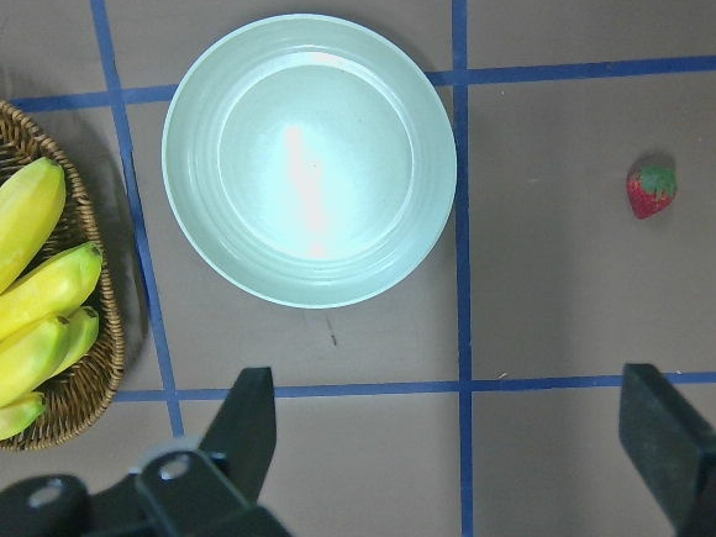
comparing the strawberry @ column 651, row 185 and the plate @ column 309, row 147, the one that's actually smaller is the strawberry.
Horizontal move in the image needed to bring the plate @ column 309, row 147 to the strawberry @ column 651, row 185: right.
